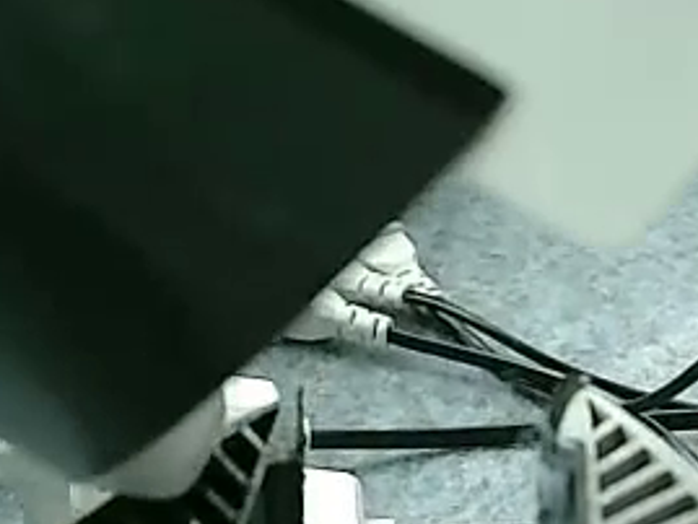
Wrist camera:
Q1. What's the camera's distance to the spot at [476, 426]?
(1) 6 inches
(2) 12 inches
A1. 2

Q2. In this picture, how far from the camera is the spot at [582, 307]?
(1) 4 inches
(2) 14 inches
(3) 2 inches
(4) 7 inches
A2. 2

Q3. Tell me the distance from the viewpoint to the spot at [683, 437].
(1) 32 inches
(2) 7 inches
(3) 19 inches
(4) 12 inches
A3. 4

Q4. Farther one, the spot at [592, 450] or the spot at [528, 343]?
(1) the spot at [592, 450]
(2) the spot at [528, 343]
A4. 2

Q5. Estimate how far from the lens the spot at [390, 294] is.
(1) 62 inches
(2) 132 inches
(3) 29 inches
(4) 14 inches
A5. 4

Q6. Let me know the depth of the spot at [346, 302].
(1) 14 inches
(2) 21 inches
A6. 1

